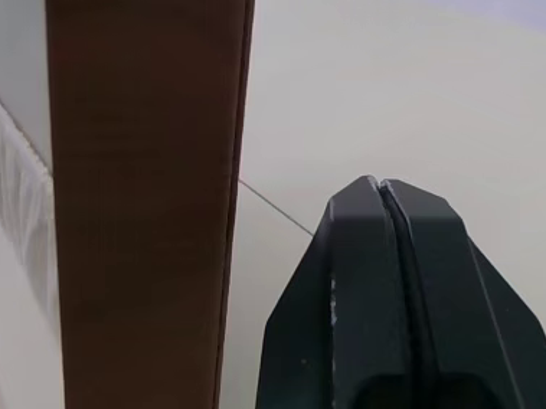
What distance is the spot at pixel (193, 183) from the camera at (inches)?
3.3 inches

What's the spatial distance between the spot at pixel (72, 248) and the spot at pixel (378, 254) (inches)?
1.7 inches

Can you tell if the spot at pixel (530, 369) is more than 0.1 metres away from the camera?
no

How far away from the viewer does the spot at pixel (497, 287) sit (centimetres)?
6.7 centimetres

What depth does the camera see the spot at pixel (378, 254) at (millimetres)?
70 millimetres

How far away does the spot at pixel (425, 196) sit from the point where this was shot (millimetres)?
83 millimetres

